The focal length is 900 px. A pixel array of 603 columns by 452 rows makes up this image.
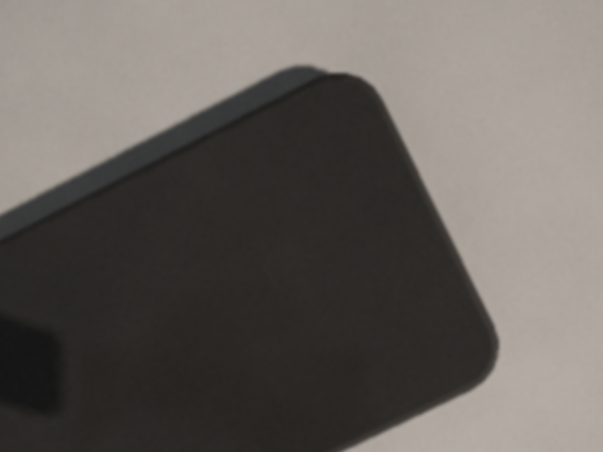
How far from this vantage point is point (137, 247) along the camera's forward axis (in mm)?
195

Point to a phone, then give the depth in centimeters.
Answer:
(137, 355), 19.4 centimeters

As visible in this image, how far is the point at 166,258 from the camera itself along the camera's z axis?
0.640 feet

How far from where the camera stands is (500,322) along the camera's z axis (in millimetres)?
209

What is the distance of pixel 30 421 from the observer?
0.192 m

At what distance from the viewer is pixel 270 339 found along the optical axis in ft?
0.645

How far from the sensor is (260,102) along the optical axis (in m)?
0.205
